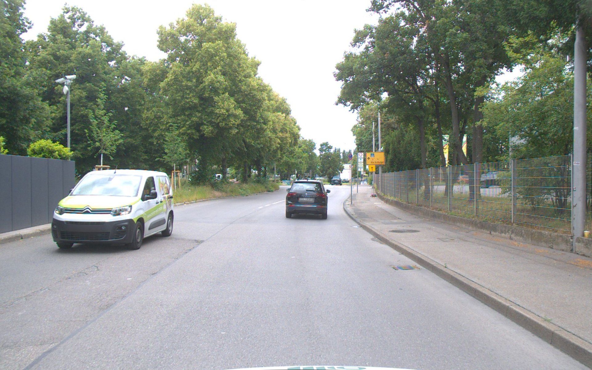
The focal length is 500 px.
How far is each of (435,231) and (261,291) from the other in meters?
8.47

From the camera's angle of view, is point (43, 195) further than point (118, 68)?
No

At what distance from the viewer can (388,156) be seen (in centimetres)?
3561

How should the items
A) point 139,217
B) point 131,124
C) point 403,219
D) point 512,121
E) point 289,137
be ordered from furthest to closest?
point 289,137
point 131,124
point 403,219
point 512,121
point 139,217

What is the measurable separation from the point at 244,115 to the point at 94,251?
3065 cm

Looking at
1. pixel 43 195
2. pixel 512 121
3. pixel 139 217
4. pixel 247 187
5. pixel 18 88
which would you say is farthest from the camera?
pixel 247 187

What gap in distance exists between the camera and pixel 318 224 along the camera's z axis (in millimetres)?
18386

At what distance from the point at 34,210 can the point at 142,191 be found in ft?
10.8

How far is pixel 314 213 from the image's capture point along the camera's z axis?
20.7 meters

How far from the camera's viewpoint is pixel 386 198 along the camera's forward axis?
3233 cm

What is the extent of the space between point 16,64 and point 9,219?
61.7 feet

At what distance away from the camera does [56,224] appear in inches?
584

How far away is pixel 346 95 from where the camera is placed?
2305 cm

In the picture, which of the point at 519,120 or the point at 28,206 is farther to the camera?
the point at 28,206

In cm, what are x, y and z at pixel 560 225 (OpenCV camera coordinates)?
(557, 89, 1067)

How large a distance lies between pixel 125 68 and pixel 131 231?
3329 centimetres

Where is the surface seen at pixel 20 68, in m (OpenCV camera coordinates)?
(-15.64, -6.03, 27.80)

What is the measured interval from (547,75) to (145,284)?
9.91 meters

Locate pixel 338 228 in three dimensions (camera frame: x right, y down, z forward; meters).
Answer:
(1.28, 1.51, 17.03)

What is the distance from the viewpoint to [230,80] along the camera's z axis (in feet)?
147

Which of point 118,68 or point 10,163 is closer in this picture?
point 10,163

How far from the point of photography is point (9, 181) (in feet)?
41.4

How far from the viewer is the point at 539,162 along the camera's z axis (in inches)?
460
